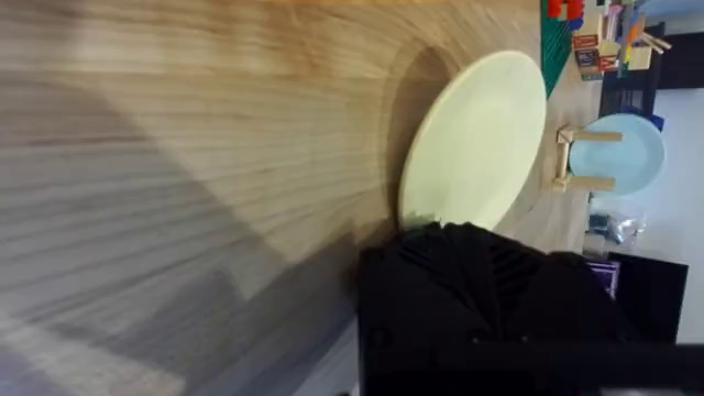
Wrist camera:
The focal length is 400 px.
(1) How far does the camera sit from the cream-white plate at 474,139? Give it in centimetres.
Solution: 19.8 centimetres, roughly.
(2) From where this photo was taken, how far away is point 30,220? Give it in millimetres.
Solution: 75 millimetres from the camera.
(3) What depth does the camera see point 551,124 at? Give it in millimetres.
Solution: It's about 494 millimetres away.
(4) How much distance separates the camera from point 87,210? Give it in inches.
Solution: That's 3.3 inches.
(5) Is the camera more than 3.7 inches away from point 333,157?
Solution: yes
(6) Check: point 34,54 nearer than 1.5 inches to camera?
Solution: no
